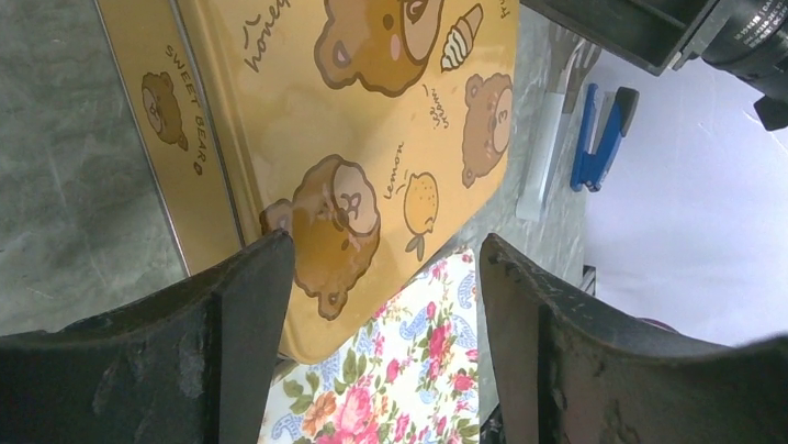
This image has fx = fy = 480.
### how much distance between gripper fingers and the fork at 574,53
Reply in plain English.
The distance separating the fork at 574,53 from the fingertips is 0.407 m.

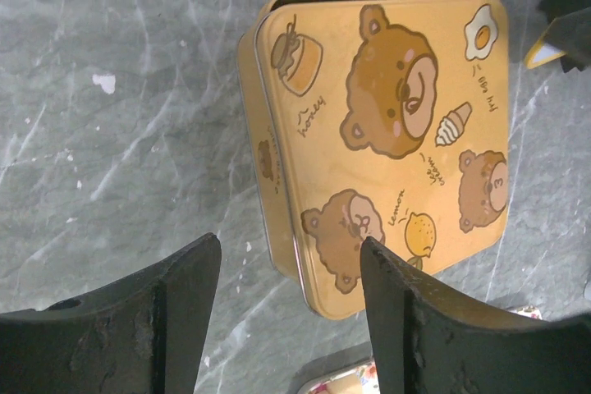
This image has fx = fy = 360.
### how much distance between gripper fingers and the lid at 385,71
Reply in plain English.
The distance separating the lid at 385,71 from the fingertips is 0.127 m.

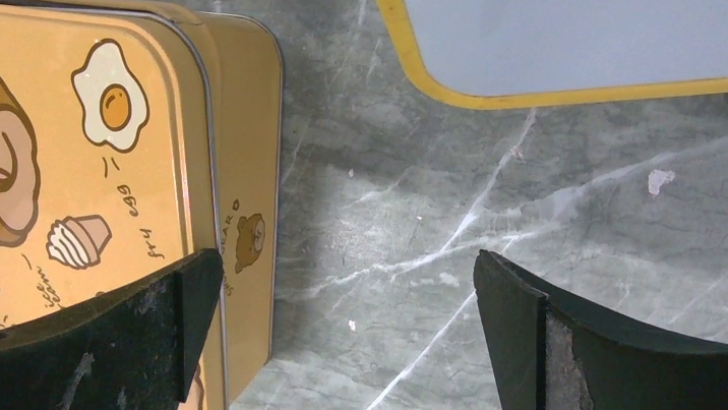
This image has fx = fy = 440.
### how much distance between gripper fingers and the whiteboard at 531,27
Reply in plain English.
The distance separating the whiteboard at 531,27 from the fingertips is 0.088 m.

